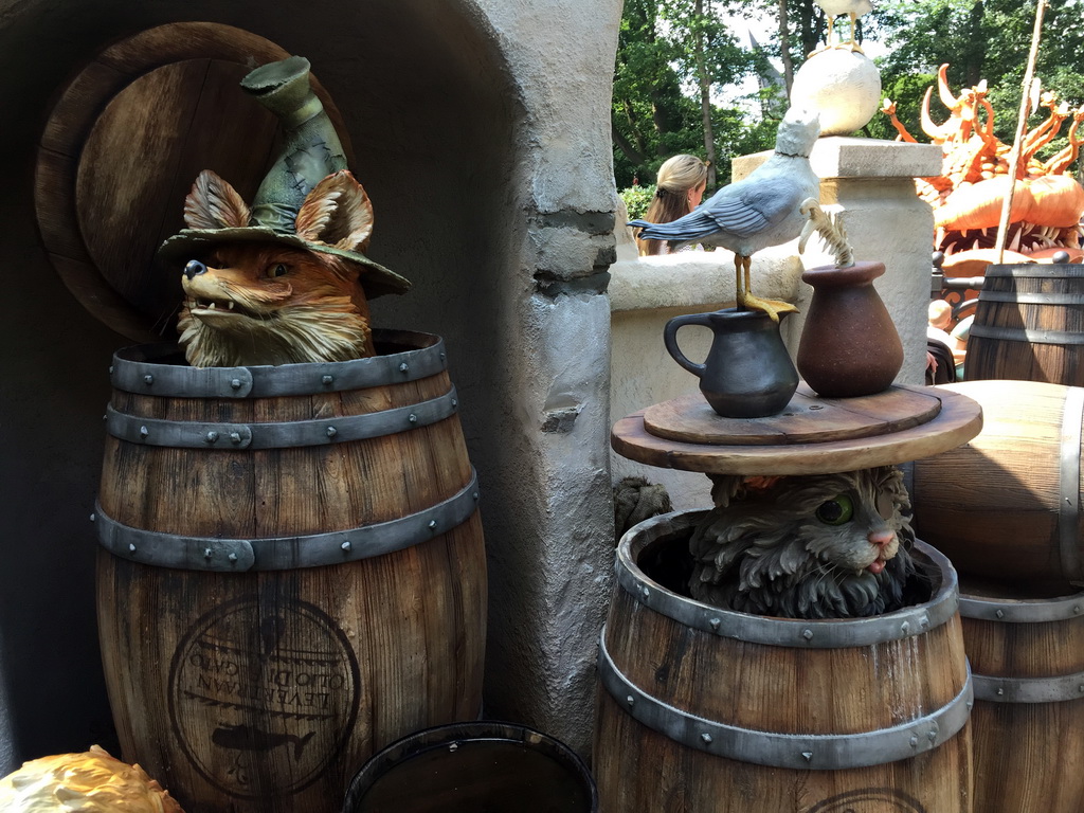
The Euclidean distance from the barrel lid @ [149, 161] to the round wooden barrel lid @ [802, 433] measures 1.37 metres.
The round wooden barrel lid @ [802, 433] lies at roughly 1.85 metres from the camera.
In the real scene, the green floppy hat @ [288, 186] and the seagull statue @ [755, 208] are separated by 0.90 metres, point to point.
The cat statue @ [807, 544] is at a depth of 1.91 metres.
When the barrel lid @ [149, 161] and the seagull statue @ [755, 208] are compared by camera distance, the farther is the barrel lid.
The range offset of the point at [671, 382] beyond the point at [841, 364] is 0.99 metres.
